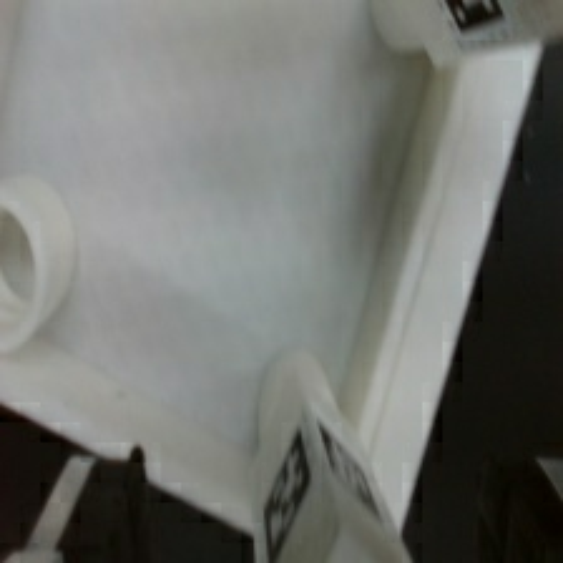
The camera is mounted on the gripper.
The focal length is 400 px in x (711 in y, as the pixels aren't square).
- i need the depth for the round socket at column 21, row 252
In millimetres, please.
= 156
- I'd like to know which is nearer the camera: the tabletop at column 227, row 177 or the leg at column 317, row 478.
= leg
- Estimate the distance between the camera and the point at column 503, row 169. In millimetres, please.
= 152
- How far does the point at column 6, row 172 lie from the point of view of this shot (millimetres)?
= 154
